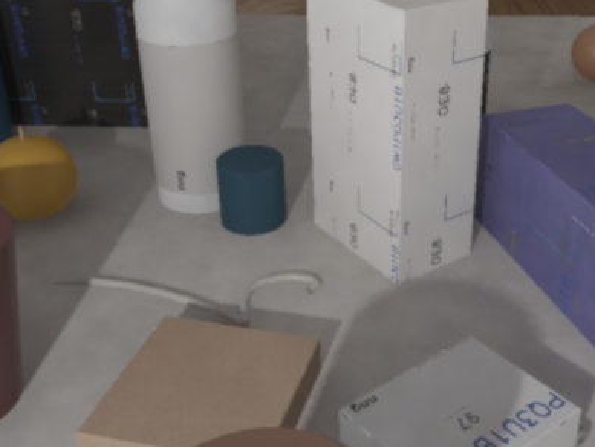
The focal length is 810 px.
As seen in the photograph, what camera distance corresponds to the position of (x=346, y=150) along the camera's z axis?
51.0 centimetres

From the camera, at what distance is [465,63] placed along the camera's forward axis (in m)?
0.458

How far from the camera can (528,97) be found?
772mm

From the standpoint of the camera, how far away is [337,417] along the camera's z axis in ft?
1.340

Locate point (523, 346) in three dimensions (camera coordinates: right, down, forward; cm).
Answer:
(12.6, 6.9, 44.8)

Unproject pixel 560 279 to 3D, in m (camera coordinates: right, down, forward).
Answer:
(0.154, 0.033, 0.467)

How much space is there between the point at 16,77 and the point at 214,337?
0.403 metres

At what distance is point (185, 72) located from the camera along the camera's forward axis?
1.782 ft

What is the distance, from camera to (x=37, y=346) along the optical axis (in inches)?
18.51

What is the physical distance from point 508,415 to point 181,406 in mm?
152

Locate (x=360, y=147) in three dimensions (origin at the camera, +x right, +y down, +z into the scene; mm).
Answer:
(38, -46, 495)

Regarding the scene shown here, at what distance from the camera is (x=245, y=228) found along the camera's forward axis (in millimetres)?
563

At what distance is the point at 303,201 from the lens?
606mm

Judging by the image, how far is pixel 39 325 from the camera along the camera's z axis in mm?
488
